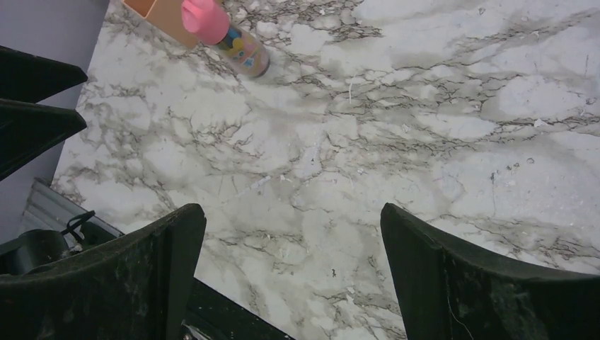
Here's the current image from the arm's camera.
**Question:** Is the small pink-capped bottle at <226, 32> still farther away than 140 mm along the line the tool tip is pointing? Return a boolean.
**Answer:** true

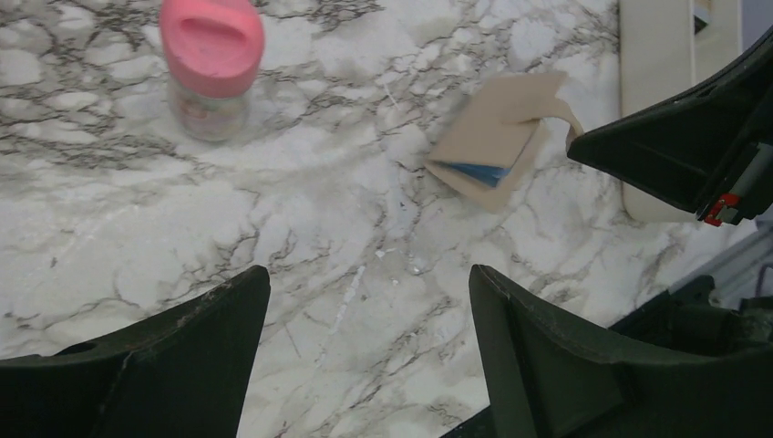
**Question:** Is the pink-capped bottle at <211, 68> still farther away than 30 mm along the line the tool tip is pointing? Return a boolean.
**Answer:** true

